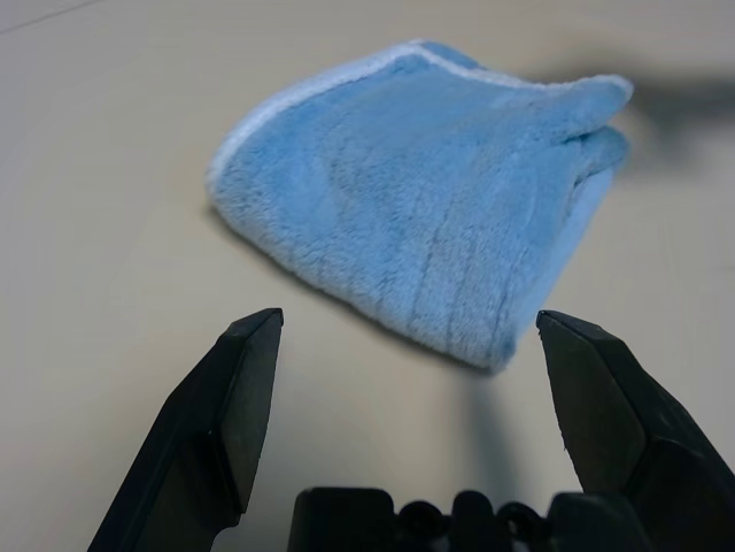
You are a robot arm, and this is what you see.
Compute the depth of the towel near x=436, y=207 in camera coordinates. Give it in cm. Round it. 16 cm
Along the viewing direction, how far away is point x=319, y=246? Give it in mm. 166 mm
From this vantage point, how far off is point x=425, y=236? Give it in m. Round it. 0.16 m
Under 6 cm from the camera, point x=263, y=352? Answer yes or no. No
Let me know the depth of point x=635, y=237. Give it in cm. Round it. 21 cm
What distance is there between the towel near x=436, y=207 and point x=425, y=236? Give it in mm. 12 mm
